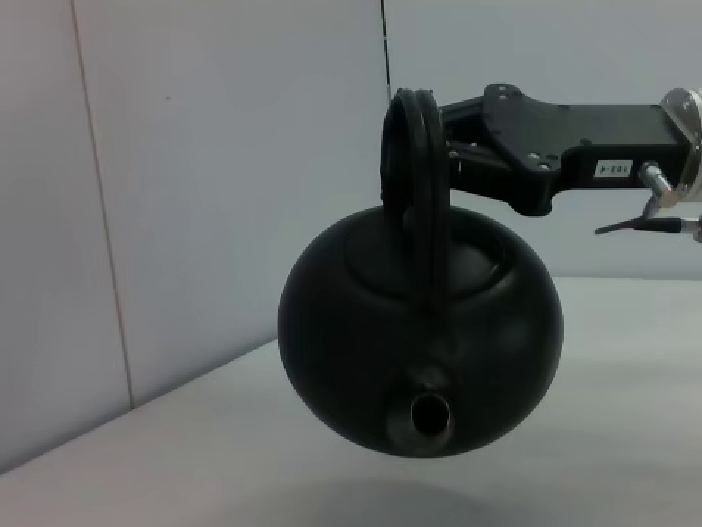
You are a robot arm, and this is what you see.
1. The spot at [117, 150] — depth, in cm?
62.2 centimeters.
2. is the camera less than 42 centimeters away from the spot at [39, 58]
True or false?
False.
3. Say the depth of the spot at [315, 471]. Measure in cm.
49.9 centimeters.
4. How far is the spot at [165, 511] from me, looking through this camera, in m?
0.471 meters.
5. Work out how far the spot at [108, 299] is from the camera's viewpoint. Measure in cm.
62.0 centimeters.
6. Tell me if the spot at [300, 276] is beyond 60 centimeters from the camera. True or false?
False.
